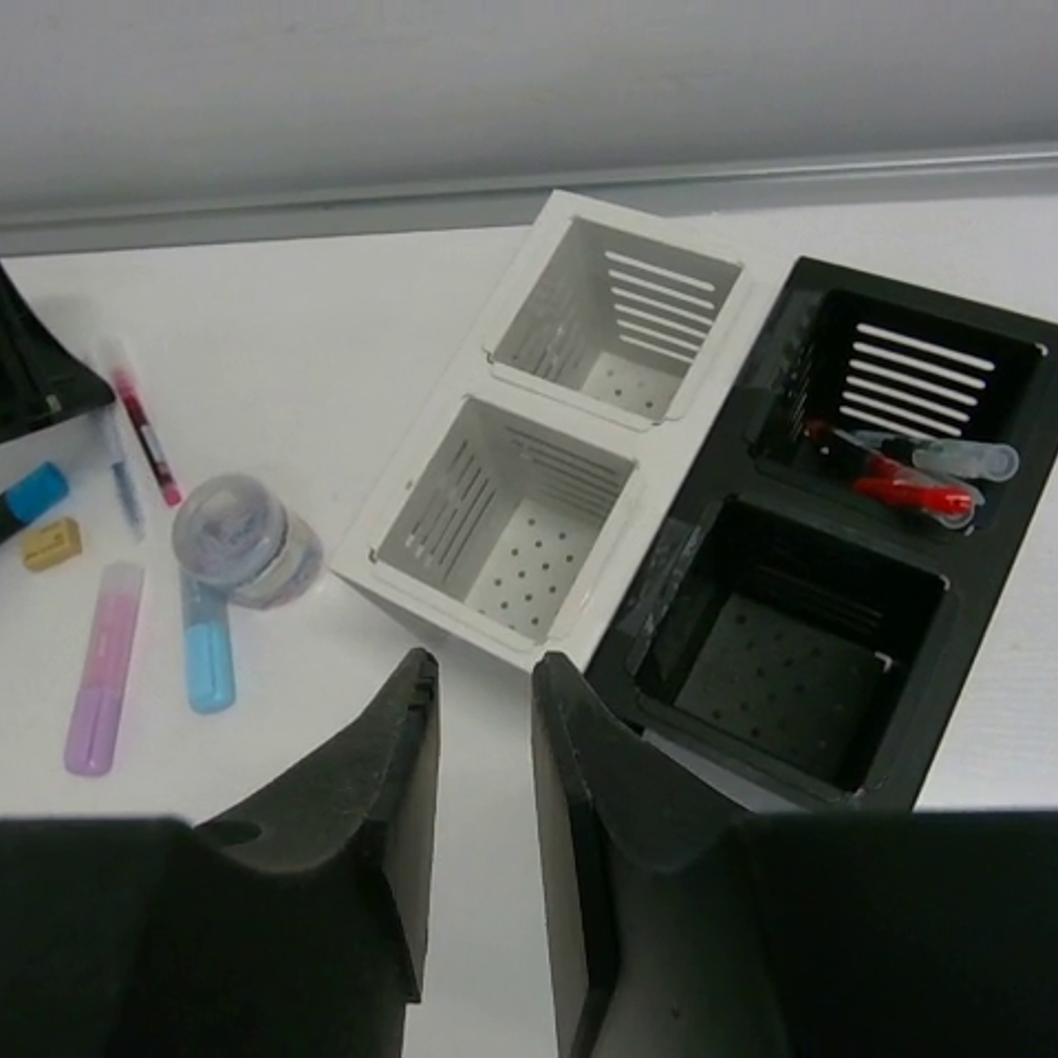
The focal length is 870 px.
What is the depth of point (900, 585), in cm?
29.4
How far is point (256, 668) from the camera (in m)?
0.465
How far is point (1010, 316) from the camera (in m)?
0.298
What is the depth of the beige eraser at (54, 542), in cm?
51.0
